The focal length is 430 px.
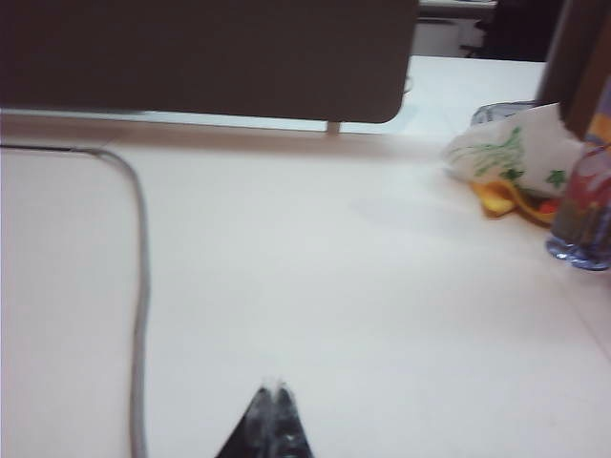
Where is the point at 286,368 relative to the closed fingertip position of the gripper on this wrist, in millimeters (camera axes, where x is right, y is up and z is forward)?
(-7, -55, 189)

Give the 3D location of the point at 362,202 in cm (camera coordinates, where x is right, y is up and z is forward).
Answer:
(5.7, 2.8, 48.4)

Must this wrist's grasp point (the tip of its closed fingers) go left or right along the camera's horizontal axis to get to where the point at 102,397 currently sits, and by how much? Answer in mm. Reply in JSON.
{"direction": "left", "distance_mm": 117}

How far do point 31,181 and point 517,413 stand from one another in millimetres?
531

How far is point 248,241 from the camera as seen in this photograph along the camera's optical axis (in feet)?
1.348

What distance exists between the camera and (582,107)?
0.574m

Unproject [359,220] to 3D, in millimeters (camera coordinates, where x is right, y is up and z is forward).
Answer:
(50, 7, 451)

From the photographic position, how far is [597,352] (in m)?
0.307

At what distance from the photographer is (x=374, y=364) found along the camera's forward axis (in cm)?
29.0

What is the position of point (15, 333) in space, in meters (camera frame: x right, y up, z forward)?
(-0.206, -0.074, 0.304)

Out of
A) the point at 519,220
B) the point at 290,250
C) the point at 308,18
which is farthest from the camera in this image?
the point at 308,18

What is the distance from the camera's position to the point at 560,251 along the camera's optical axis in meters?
0.404

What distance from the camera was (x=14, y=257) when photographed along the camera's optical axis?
37.9cm

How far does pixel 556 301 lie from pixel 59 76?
2.276 feet

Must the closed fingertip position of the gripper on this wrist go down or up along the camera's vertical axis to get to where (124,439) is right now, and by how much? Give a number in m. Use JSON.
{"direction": "down", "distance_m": 0.080}

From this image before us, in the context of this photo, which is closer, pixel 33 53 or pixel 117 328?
pixel 117 328

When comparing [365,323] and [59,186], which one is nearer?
[365,323]

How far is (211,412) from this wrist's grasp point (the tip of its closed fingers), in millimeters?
183

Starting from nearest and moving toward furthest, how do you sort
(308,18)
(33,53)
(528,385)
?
(528,385) < (308,18) < (33,53)

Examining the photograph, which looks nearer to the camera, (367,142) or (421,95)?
(367,142)

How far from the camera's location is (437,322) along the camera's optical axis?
0.327m

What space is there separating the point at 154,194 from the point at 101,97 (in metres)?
0.267

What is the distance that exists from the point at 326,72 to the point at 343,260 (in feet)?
1.077

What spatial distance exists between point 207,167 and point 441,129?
1.264 ft

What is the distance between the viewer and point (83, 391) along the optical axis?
0.872 ft

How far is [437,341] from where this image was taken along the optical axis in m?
0.310

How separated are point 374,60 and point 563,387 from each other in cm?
46.2
